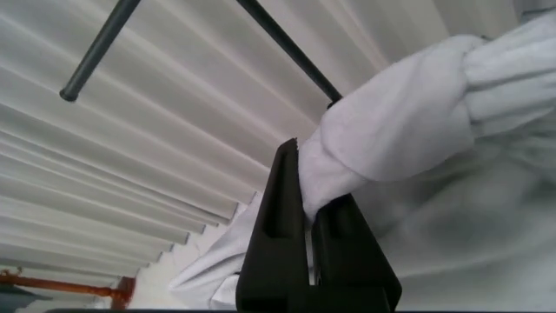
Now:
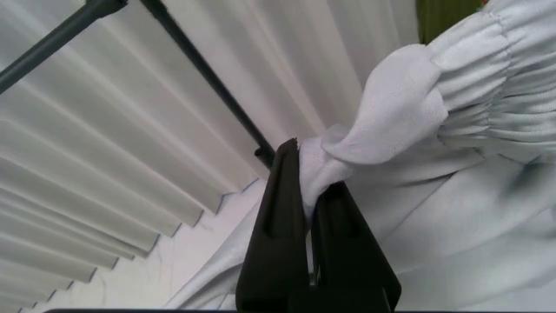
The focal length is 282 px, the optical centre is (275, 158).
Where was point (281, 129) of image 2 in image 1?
[349, 82]
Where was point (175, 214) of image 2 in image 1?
[249, 184]
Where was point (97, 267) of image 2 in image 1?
[189, 232]
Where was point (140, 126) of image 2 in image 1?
[207, 100]
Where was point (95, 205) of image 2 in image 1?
[179, 179]
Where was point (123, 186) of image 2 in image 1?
[201, 160]
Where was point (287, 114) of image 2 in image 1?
[354, 67]
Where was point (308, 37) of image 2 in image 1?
out of view
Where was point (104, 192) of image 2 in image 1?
[185, 167]
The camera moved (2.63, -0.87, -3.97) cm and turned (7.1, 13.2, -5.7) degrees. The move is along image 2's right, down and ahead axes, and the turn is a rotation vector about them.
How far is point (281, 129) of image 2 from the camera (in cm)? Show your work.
In image 1: (349, 82)
Lens distortion: small
With the camera's turn undone = (349, 82) rotated by (-7.1, -13.2, 5.7) degrees = (287, 125)
Parallax in x = 287 - 281 = 6 px, too small to triangulate
Depth by eye ≈ 139.3 cm
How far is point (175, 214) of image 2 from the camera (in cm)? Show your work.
In image 1: (249, 184)
Lens distortion: small
With the camera's turn undone = (249, 184) rotated by (-7.1, -13.2, 5.7) degrees = (175, 216)
Parallax in y = 216 - 214 = 2 px, too small to triangulate
Depth by eye ≈ 155.4 cm
